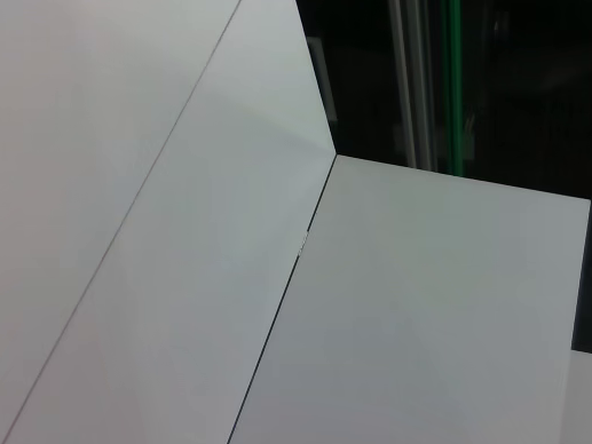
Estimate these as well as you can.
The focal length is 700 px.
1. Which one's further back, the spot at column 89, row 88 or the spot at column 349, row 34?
the spot at column 349, row 34
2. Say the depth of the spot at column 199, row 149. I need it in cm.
approximately 71.4 cm
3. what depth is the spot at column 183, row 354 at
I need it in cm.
approximately 73.8 cm
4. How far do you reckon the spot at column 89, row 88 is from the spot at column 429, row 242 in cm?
approximately 60.5 cm
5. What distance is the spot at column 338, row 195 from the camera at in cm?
approximately 108.0 cm
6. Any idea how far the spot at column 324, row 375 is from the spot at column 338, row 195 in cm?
approximately 29.6 cm
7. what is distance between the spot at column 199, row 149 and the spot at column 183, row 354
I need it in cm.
approximately 21.6 cm
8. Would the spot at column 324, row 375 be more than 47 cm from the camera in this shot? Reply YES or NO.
YES
